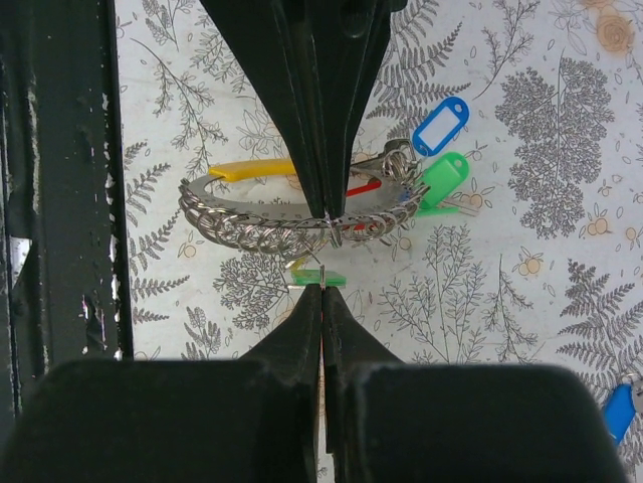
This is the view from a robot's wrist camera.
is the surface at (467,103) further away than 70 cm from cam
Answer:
No
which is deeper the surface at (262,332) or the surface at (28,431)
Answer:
surface at (262,332)
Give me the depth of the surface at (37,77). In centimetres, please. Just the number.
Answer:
23.9
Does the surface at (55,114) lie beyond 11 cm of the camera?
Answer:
Yes
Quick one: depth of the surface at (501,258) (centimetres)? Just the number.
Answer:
27.0
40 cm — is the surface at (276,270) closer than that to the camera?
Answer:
Yes
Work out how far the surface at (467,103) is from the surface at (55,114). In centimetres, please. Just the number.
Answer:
26.7
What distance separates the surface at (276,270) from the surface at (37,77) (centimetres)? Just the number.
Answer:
18.9
